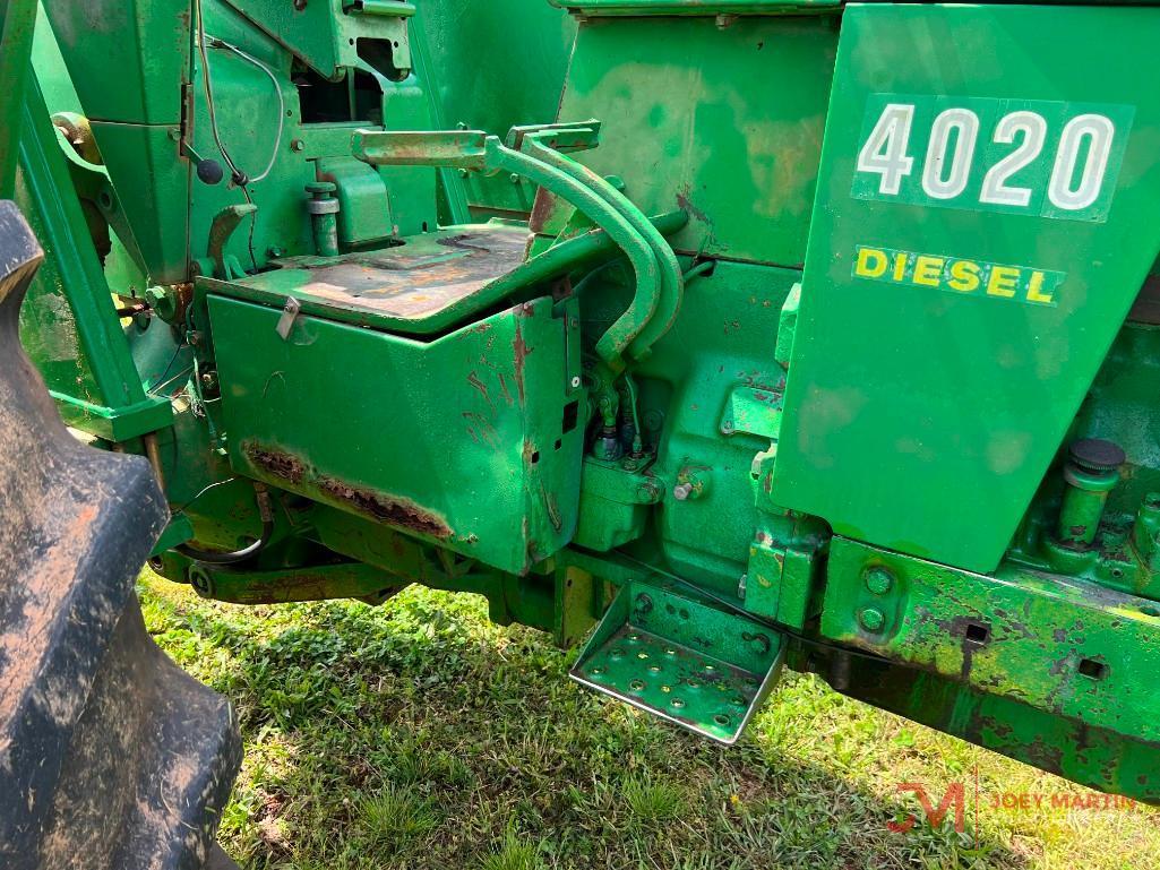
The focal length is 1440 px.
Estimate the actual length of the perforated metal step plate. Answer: 0.22 m
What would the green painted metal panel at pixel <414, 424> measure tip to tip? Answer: 0.43 m
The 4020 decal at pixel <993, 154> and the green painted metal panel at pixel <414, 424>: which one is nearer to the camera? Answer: the 4020 decal
